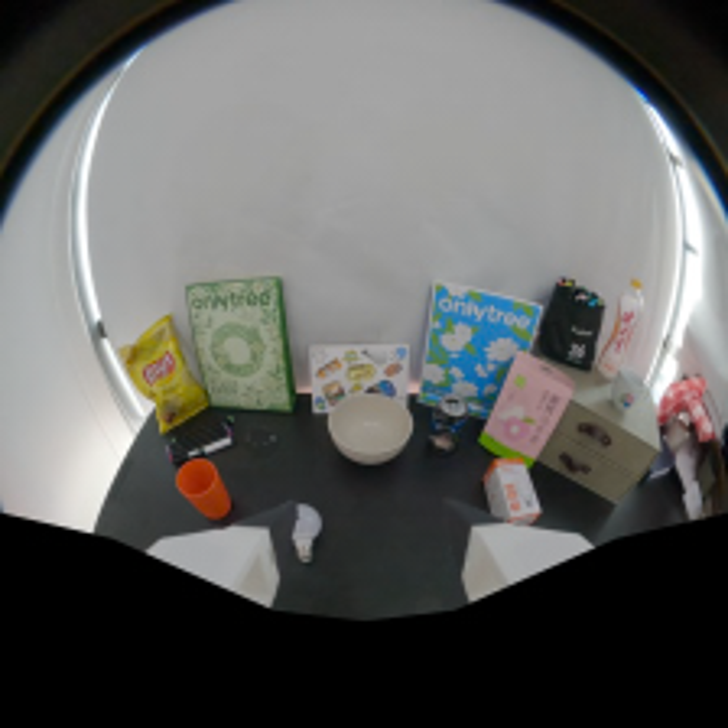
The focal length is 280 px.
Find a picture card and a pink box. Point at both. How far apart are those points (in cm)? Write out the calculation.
Picture card: pixel (359, 375), depth ≈ 60.0 cm
Pink box: pixel (531, 407), depth ≈ 45.2 cm
Offset across the image ≈ 32.1 cm
Depth offset = 60.0 - 45.2 = 14.8 cm
Straight-line distance = sqrt(offset across the image^2 + depth offset^2) = sqrt(32.1^2 + 14.8^2) = 35.3 cm
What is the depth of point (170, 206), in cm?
37.5
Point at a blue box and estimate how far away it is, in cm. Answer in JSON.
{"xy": [476, 346], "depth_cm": 51.8}
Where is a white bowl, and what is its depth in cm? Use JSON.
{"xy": [372, 430], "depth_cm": 56.0}
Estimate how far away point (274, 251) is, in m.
0.461
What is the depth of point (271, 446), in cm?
52.7
